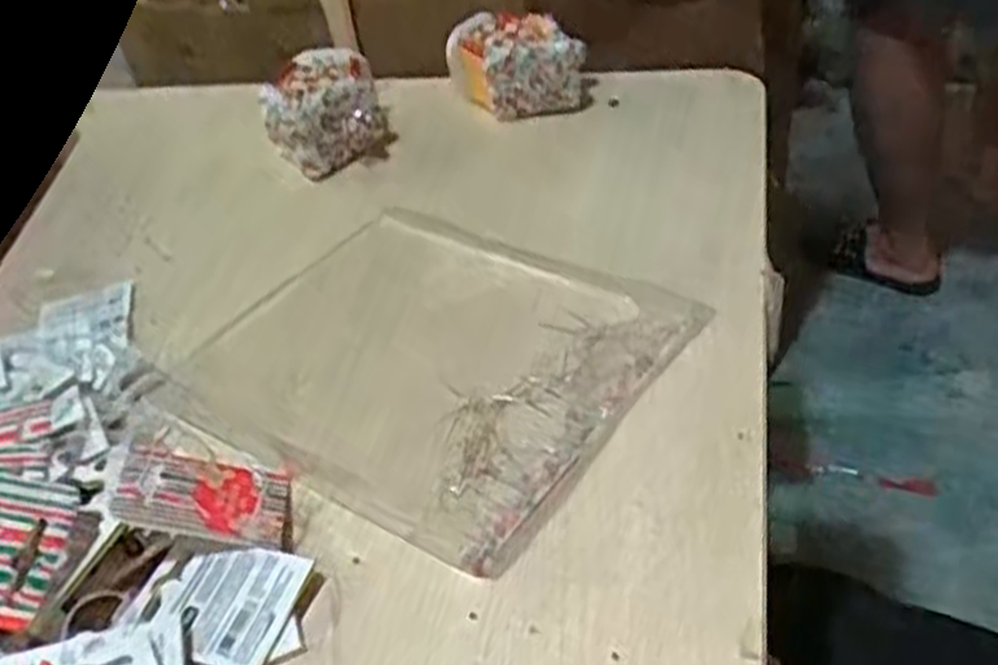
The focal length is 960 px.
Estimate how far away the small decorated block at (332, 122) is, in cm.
58.4
